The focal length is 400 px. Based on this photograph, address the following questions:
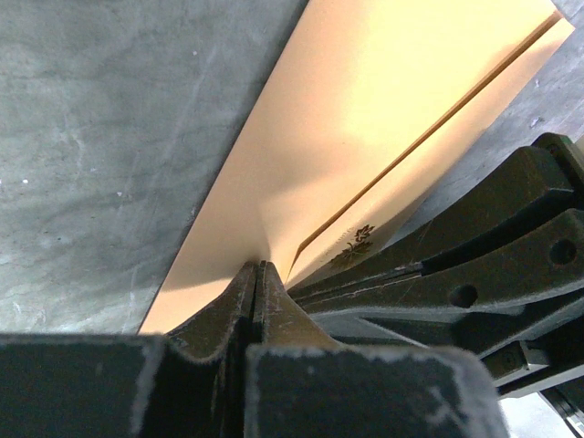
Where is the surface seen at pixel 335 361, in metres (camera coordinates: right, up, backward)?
(0.004, -0.012, -0.034)

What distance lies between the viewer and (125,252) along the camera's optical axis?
112 millimetres

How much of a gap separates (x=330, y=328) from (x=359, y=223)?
0.048 meters

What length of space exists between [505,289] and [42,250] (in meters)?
0.136

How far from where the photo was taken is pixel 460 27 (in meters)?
0.116

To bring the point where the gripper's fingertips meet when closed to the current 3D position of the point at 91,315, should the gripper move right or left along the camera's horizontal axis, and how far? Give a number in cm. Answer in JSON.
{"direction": "left", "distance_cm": 5.2}

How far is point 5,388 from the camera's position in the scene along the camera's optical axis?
0.103 ft

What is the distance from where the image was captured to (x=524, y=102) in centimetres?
17.0

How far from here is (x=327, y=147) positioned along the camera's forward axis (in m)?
0.123

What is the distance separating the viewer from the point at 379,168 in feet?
0.479

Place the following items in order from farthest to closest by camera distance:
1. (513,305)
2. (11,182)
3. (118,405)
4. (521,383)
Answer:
(521,383) → (513,305) → (11,182) → (118,405)

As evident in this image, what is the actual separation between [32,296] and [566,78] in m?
0.217

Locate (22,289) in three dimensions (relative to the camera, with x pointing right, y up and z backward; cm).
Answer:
(-7.3, -1.9, -10.2)

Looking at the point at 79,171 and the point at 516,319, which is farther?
the point at 516,319

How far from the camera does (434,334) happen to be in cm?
16.9

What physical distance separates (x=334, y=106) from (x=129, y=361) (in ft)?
0.307

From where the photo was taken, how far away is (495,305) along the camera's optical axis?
0.427 ft

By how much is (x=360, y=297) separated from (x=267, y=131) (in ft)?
0.273

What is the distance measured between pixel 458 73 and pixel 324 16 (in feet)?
0.202

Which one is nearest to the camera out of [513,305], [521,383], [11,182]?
[11,182]

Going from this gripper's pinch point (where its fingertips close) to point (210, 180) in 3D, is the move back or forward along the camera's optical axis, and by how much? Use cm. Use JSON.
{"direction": "back", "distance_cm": 4.0}

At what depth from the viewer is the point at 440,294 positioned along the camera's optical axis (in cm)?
14.3

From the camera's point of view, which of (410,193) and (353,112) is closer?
(353,112)

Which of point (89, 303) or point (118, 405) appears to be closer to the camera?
point (118, 405)

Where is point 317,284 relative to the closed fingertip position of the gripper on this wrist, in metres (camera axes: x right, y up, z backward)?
(0.024, -0.010, -0.024)

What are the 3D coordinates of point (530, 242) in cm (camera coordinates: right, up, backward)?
(7.6, -0.7, -12.7)

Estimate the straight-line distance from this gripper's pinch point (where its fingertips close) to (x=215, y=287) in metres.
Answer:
0.018
